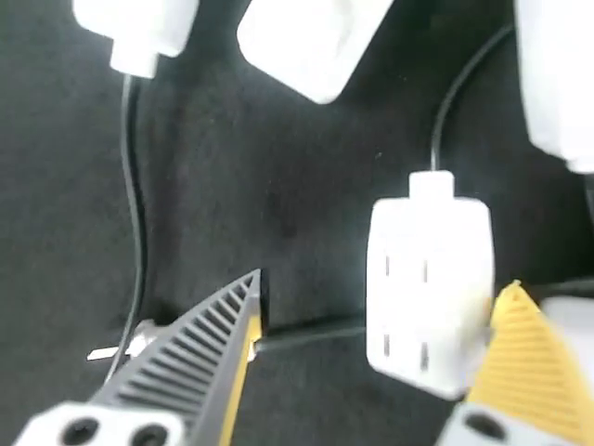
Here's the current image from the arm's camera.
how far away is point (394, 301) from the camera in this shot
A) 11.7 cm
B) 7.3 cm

A

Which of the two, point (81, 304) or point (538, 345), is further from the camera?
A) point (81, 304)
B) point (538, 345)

A

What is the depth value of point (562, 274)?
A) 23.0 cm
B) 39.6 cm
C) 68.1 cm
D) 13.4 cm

D

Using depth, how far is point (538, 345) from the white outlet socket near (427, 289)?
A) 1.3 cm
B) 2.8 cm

B

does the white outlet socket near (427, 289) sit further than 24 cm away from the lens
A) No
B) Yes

A

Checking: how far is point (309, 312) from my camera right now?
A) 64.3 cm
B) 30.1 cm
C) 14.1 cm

C

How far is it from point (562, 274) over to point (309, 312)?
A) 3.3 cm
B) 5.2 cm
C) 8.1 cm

C

